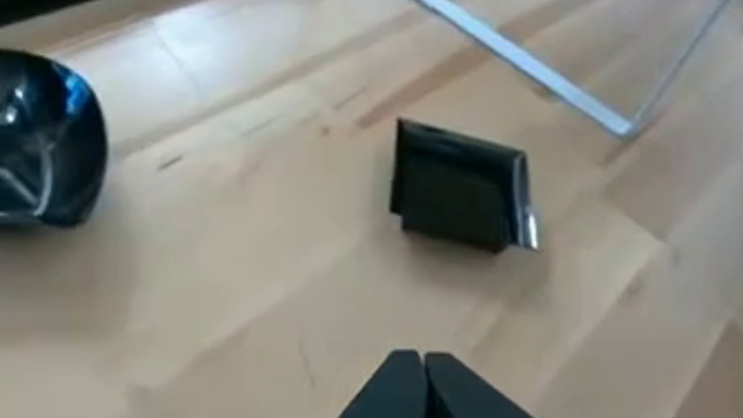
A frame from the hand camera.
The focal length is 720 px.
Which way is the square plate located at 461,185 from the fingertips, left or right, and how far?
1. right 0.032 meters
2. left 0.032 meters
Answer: 1
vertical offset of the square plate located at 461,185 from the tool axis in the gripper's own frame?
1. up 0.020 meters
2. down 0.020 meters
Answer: 2
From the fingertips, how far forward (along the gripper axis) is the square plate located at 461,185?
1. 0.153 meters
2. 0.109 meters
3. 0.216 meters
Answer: 3
